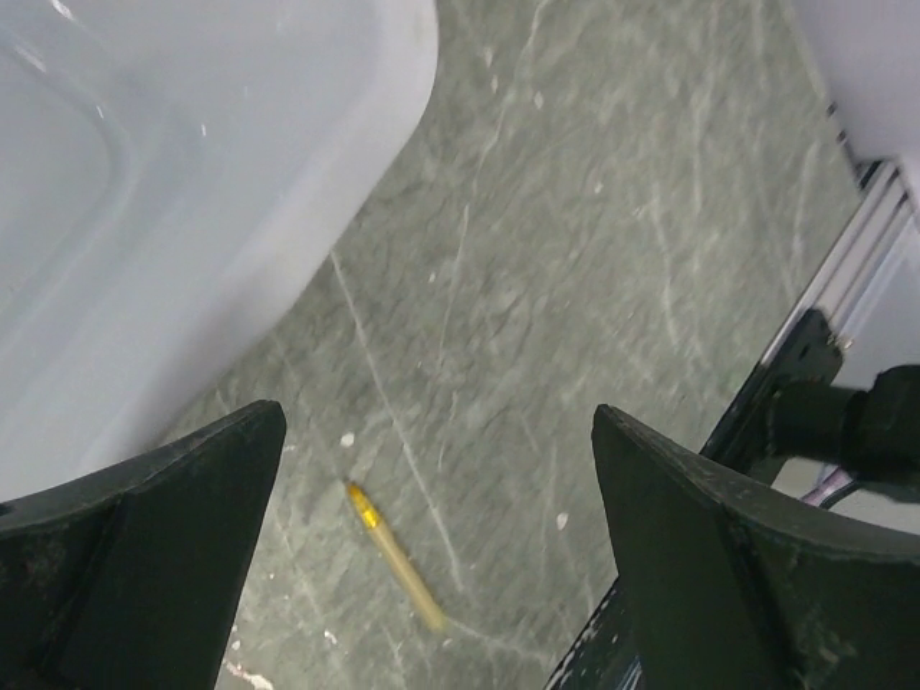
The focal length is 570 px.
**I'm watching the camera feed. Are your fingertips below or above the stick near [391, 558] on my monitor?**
Above

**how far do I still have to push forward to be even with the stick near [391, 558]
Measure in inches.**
1.0 in

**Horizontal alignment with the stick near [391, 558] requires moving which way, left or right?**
Left

